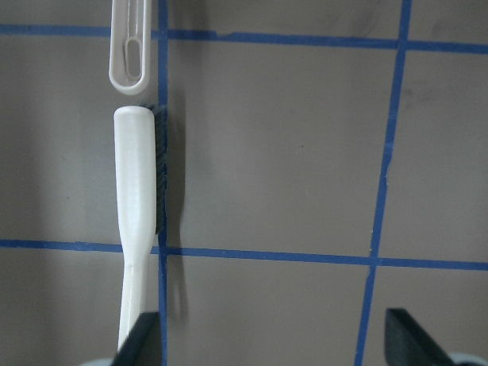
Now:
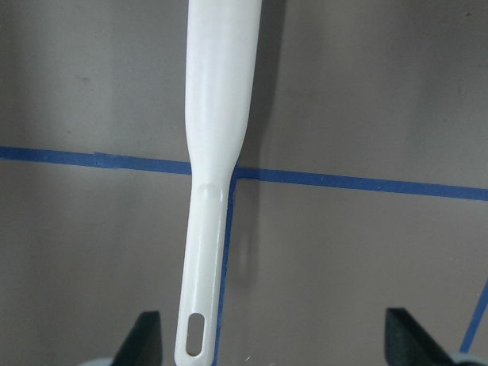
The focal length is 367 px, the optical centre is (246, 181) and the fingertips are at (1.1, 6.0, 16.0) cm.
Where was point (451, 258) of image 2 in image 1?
[327, 307]
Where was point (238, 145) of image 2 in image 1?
[150, 240]
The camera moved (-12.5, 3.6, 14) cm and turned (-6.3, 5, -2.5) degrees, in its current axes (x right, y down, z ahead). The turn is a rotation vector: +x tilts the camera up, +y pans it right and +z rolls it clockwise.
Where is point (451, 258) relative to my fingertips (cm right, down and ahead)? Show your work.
Match in image 1: (327, 307)
Lens distortion: small
Corrected for the turn = (327, 307) rotated by (6.3, -5, 2.5) degrees = (288, 264)
Disparity in x = 288 − 451 = -163 px
Pixels from centre = 288 − 246 = 42 px
Depth = (focal length × move right − pixels from centre × move ahead) / disparity = (367 × (-12.5) − 42 × 14) / (-163) = (-4587.5 − 588) / (-163) = -5175.5 / (-163) = 31.8 cm
Right of the camera = (x − centre x) × depth / focal length = (451 − 246) × 31.8 / 367 = 17.8 cm
Down from the camera = (y − centre y) × depth / focal length = (258 − 181) × 31.8 / 367 = 6.7 cm
From the fingertips = (right, down, depth) − fingertips = (17.8, 6.7, 31.8) − (1.1, 6.0, 16.0) = (16.7, 0.7, 15.8) cm
Between the fingers? no
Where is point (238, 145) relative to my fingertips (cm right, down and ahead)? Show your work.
Match in image 1: (150, 240)
Lens distortion: small
Corrected for the turn = (150, 240) rotated by (6.3, -5, 2.5) degrees = (114, 195)
Disparity in x = 114 − 238 = -124 px
Pixels from centre = 114 − 246 = -132 px
Depth = (focal length × move right − pixels from centre × move ahead) / disparity = (367 × (-12.5) − (-132) × 14) / (-124) = (-4587.5 − (-1848)) / (-124) = -2739.5 / (-124) = 22.1 cm
Right of the camera = (x − centre x) × depth / focal length = (238 − 246) × 22.1 / 367 = -0.5 cm
Down from the camera = (y − centre y) × depth / focal length = (145 − 181) × 22.1 / 367 = -2.2 cm
From the fingertips = (right, down, depth) − fingertips = (-0.5, -2.2, 22.1) − (1.1, 6.0, 16.0) = (-1.6, -8.2, 6.1) cm
Between the fingers? no
